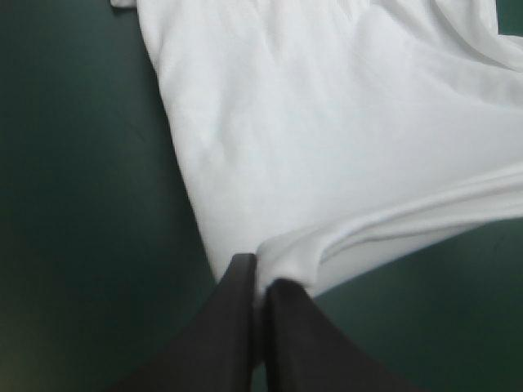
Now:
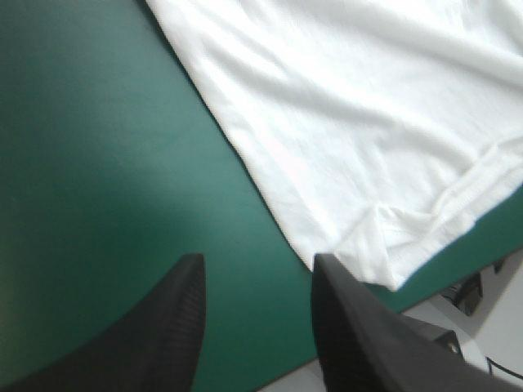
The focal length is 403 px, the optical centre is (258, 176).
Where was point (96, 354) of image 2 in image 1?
on the gripper
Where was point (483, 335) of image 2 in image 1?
out of view
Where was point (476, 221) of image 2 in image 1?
out of view
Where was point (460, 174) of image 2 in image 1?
out of view
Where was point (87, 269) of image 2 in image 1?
out of view
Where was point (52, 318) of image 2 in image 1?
out of view
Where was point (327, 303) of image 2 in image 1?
on the gripper
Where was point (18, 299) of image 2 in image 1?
out of view
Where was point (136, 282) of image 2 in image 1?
out of view
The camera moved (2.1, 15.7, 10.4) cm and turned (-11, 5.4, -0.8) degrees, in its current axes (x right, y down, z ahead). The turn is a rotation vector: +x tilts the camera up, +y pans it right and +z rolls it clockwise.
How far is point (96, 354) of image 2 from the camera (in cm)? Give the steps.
Match in image 1: it moves with the camera, so can't triangulate
Depth ≈ 6.9 cm
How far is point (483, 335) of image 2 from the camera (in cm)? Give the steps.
Match in image 1: out of view, so can't triangulate
Depth ≈ 41.6 cm
